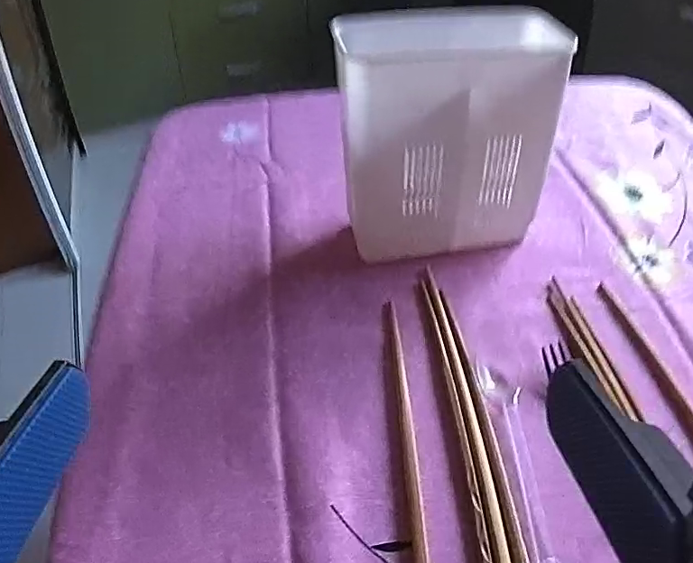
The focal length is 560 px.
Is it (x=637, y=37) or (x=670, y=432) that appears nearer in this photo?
(x=670, y=432)

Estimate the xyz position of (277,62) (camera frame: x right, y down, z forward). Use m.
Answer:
(-0.246, -0.784, 1.879)

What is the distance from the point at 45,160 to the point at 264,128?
3.619 ft

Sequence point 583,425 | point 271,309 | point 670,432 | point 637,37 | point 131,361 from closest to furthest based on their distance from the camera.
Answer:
point 583,425 → point 670,432 → point 131,361 → point 271,309 → point 637,37

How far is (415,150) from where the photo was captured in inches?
13.12

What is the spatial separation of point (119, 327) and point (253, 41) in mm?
1675

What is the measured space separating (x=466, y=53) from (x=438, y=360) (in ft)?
0.607

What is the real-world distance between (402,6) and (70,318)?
1551 millimetres

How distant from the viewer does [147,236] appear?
16.85 inches

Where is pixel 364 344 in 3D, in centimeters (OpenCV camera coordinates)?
(1.2, 4.0, 35.4)

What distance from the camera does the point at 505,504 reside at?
0.895 feet

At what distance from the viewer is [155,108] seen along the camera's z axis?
184.3 cm

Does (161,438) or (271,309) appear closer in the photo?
(161,438)

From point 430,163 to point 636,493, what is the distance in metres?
0.288

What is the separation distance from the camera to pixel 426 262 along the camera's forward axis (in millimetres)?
403

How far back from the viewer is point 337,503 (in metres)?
0.280

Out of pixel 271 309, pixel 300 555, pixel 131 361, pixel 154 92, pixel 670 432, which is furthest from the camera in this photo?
pixel 154 92

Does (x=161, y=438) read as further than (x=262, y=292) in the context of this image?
No

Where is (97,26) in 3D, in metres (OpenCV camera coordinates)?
(-0.810, -0.815, 1.539)

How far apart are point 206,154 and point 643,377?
1.381ft

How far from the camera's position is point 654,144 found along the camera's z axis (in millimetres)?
507

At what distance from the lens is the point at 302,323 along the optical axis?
367 millimetres

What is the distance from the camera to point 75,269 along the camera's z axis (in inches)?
56.54
